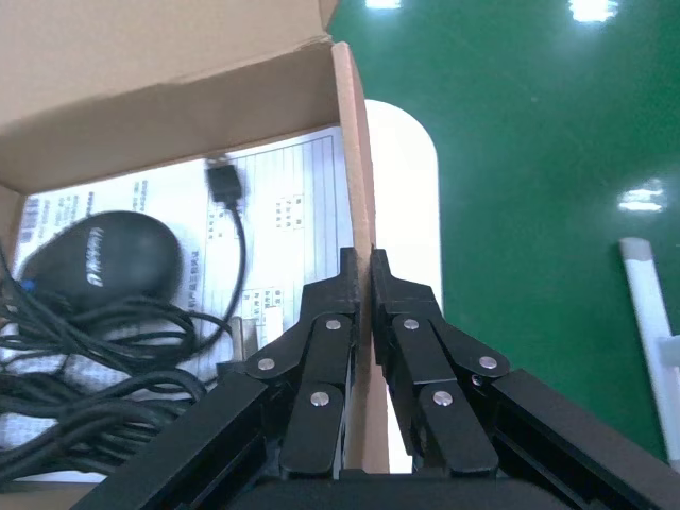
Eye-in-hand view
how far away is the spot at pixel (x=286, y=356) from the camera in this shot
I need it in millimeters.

104 millimeters.

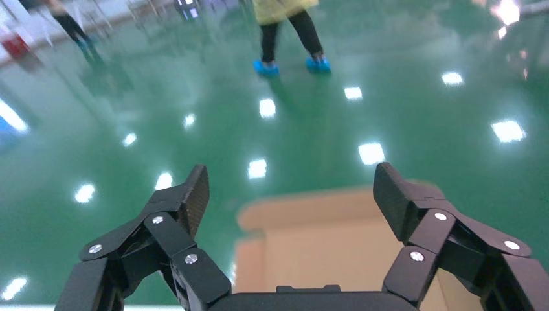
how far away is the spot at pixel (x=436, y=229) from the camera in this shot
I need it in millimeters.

94 millimeters.

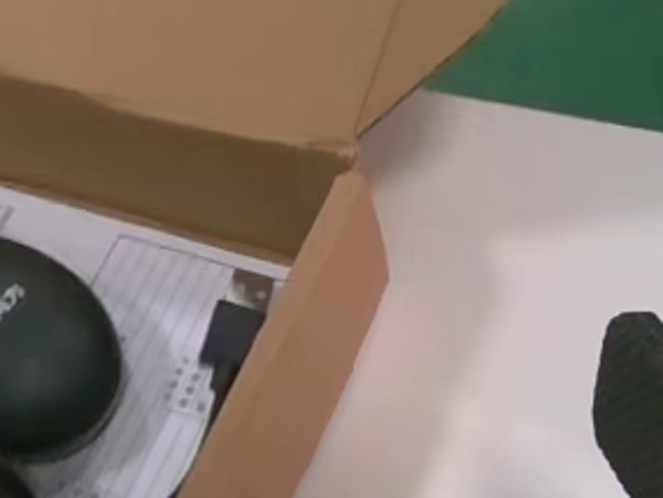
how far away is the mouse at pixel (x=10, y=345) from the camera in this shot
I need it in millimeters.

236 millimeters.

